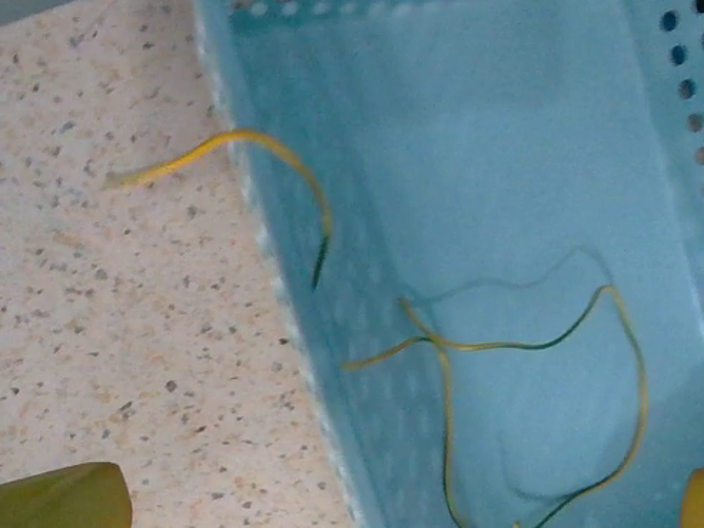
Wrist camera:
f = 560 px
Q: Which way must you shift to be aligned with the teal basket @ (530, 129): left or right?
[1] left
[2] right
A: 2
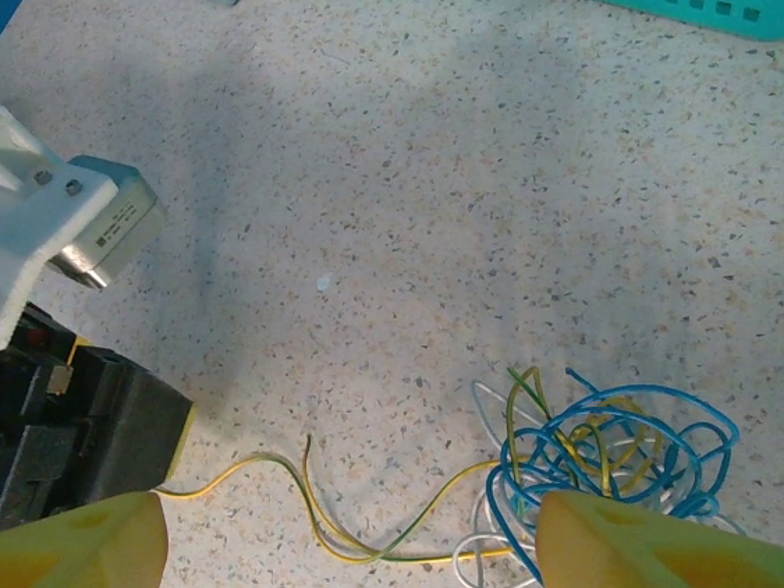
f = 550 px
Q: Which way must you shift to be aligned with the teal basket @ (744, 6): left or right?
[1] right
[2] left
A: 1
